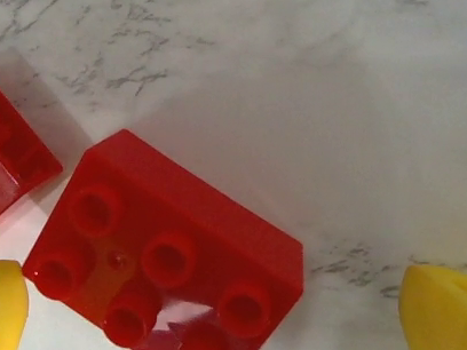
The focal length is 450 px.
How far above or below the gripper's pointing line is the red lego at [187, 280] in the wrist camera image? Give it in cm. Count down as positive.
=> -0.8
